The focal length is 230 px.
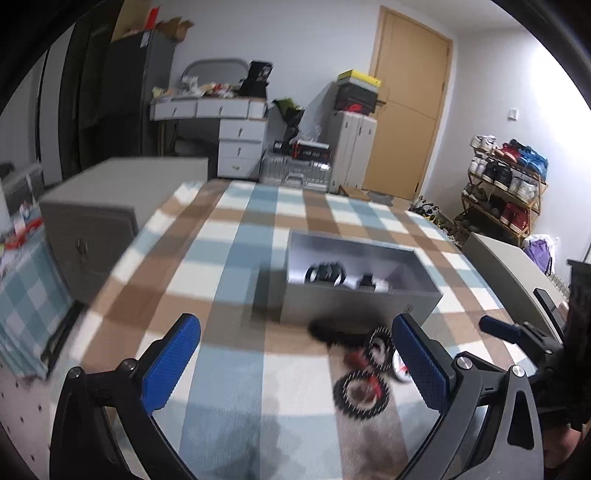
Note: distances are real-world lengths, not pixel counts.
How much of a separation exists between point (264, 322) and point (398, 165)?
2395mm

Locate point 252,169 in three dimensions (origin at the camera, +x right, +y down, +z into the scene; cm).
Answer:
(-33.3, -63.8, 164.3)

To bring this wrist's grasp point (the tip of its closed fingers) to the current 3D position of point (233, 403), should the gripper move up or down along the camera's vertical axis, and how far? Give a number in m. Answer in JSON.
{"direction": "down", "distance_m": 0.091}

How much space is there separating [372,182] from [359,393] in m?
2.338

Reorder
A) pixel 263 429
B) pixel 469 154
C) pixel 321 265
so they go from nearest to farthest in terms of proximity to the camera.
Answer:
pixel 263 429, pixel 321 265, pixel 469 154

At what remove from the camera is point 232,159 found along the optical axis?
1589 millimetres

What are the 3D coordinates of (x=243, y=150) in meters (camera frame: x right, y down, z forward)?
(-0.389, -0.764, 1.554)

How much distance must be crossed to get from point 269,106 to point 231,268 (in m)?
1.906

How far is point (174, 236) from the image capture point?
335 mm

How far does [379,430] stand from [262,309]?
0.179m

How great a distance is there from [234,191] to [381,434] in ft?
1.748

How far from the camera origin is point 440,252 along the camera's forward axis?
0.447 meters

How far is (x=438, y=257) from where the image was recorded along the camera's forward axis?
0.426 m

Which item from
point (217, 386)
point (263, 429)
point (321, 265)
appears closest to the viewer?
point (263, 429)

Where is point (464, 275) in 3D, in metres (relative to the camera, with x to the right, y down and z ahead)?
(0.357, 0.049, 0.384)

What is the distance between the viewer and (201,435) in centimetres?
12.3

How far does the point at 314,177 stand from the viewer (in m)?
1.453

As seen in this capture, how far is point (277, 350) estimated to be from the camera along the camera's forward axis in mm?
208

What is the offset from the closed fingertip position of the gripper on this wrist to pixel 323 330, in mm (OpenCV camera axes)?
(28, 46, 95)

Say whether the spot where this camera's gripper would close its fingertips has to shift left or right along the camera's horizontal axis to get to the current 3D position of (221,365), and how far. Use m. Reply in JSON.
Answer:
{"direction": "left", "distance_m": 0.068}

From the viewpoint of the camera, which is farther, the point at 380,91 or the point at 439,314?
the point at 380,91

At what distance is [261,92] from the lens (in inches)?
54.06

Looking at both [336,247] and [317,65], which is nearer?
[336,247]

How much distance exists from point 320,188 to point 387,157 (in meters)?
1.097

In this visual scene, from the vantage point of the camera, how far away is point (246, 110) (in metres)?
1.360

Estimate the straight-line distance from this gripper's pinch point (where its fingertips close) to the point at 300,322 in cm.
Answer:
11.0

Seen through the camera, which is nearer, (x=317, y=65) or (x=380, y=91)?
(x=317, y=65)
